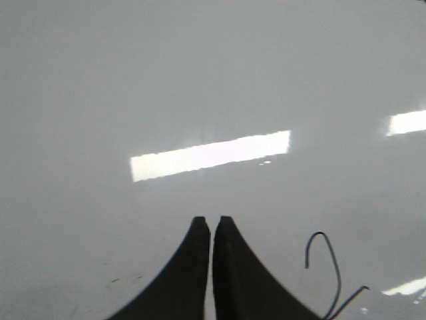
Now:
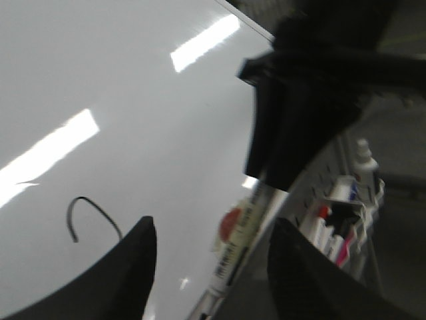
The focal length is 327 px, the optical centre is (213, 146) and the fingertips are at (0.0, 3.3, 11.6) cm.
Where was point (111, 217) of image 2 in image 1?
[338, 265]
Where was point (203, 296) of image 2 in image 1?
out of view
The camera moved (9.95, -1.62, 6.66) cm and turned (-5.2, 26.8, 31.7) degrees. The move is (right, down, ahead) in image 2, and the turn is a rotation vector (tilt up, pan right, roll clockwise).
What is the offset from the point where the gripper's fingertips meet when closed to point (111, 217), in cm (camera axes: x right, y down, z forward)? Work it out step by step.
Same point in image 1: (338, 265)
Lens distortion: small
With the camera's turn undone = (338, 265) rotated by (5.2, -26.8, -31.7) degrees = (216, 190)
Disparity in x = 216 - 111 = 105 px
Pixels from centre = 216 - 213 = 3 px
Depth = (focal length · move right - pixels from centre · move ahead) / disparity = (327 · 9.95 - 3 · 6.66) / 105 = (3253.65 - 19.98) / 105 = 3233.67 / 105 = 30.8 cm
Right of the camera = (x - centre x) · depth / focal length = (111 - 213) · 30.8 / 327 = -9.6 cm
Down from the camera = (y - centre y) · depth / focal length = (217 - 146) · 30.8 / 327 = 6.7 cm
From the fingertips = (right, down, depth) - fingertips = (-9.6, 6.7, 30.8) - (0.0, 3.3, 11.6) = (-9.6, 3.4, 19.2) cm
Between the fingers? no
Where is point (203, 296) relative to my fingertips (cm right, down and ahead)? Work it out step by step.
Same point in image 1: out of view, so can't triangulate
Estimated depth ≈ 29.4 cm
Right of the camera ≈ -0.9 cm
Down from the camera ≈ 13.3 cm
From the fingertips = (right, down, depth) - fingertips = (-0.9, 13.3, 29.4) - (0.0, 3.3, 11.6) = (-0.9, 10.0, 17.8) cm
Between the fingers? no
